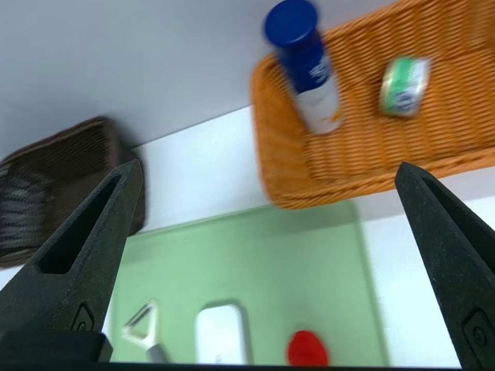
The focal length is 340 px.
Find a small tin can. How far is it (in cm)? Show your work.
Location: (408, 70)
Edges: (397, 116), (410, 57)
Size in the image = √((410 − 397)² + (116 − 57)²) = 60 px
Real size ≈ 6.1 cm
Distance = focal length × real size ÷ size in the image = 340 × 6.1 ÷ 60 = 34.6 cm
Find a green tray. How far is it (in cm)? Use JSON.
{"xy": [273, 259], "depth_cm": 42.3}
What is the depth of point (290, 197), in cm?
34.7
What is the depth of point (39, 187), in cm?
64.0
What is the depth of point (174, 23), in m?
0.367
